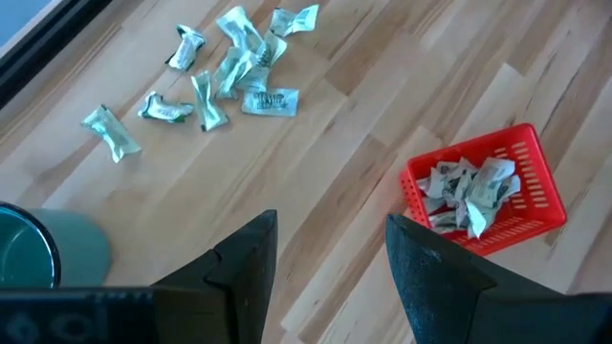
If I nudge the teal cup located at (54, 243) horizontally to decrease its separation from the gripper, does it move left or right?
Right

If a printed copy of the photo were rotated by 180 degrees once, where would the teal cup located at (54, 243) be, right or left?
Right

